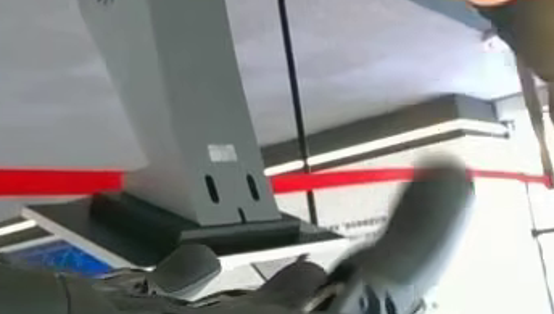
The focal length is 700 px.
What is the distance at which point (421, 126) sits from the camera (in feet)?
19.114

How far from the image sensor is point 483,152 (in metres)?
5.830

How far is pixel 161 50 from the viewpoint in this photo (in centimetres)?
120.9

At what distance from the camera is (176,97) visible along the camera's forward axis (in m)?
1.194

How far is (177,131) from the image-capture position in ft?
3.844
